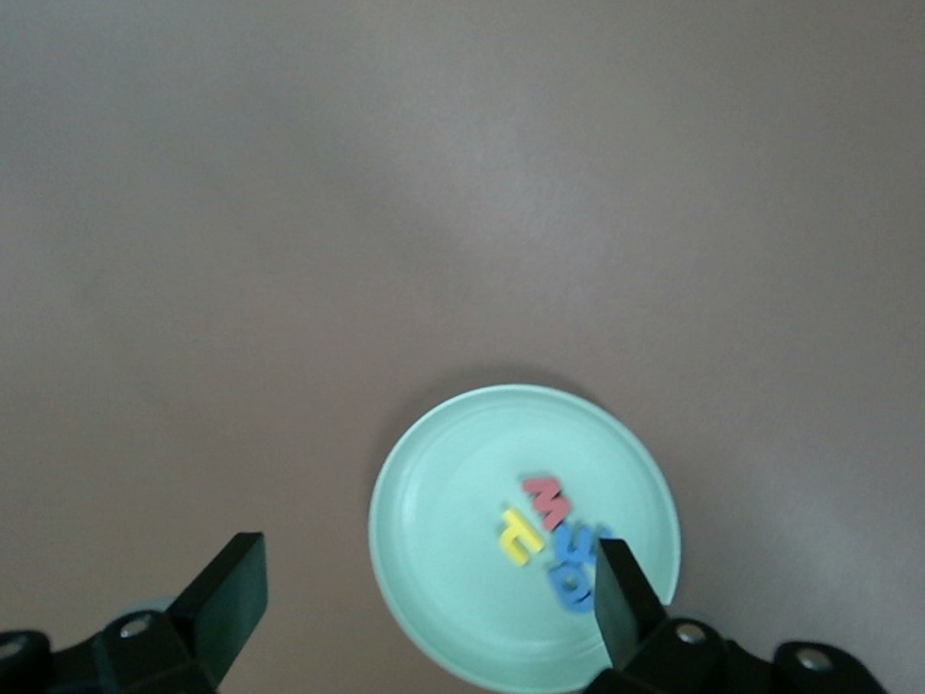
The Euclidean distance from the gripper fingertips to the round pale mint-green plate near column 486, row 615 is 24.7 centimetres.
